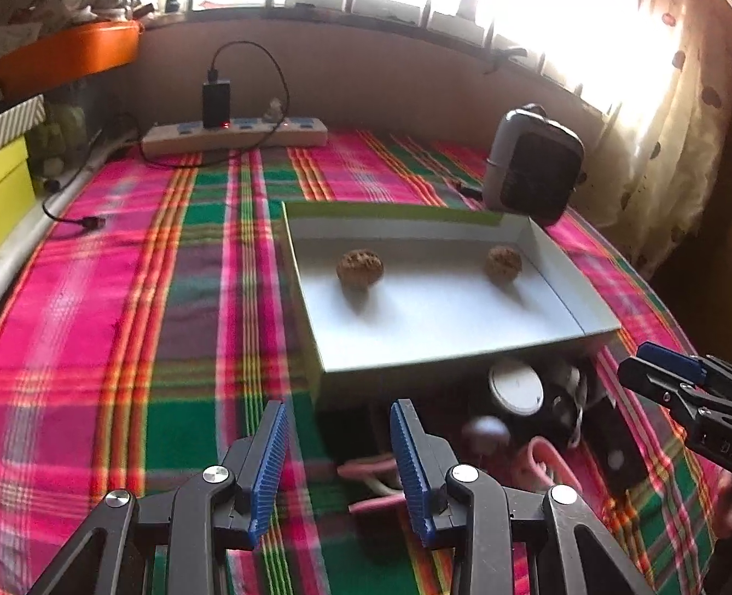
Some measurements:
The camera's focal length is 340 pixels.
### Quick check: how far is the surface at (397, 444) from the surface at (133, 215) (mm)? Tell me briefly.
Roughly 292 millimeters in a straight line.

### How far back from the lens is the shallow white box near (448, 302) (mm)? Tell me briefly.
Maybe 238 millimeters.

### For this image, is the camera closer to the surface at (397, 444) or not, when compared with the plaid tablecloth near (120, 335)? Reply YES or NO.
YES

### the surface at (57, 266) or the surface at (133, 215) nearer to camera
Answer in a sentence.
The surface at (57, 266) sits closer.

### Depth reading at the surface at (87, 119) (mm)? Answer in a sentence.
The camera is 317 millimeters from the surface at (87, 119).

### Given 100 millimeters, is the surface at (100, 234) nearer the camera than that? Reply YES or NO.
NO

